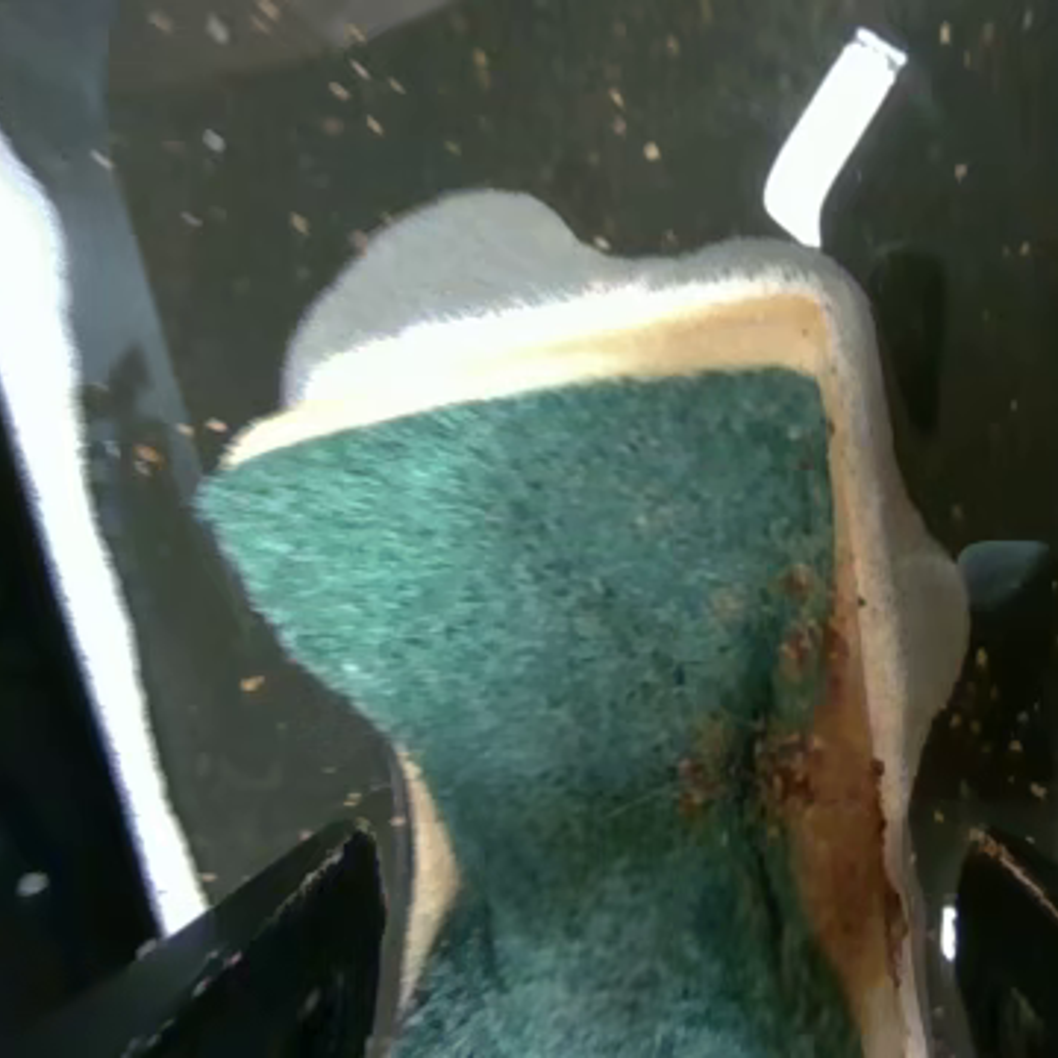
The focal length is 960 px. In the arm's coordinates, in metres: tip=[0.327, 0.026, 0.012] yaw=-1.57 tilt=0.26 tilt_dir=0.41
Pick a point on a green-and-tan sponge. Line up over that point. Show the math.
Green-and-tan sponge: at (586, 589)
Where the gripper would land: (662, 875)
Error right in the picture ≈ -0.005 m
Error up in the picture ≈ 0.032 m
Picture right, in the arm's axes = (cos(yaw), sin(yaw)) = (cos(-1.57), sin(-1.57)) = (0.001, -1.000)
Picture up, in the arm's axes = (-sin(yaw), cos(yaw)) = (1.000, 0.001)
Move = error right × picture right + error up × picture up = -0.005 × (0.001, -1.000) + 0.032 × (1.000, 0.001) = (0.032, 0.005) m
New position = tip + move = (0.327, 0.026) + (0.032, 0.005) = (0.359, 0.031) m
Length of the move = √(0.032² + 0.005²) = 0.032 m
Lined up to begin with (within 0.02 m)? 0.032 ≥ 0.02, so no
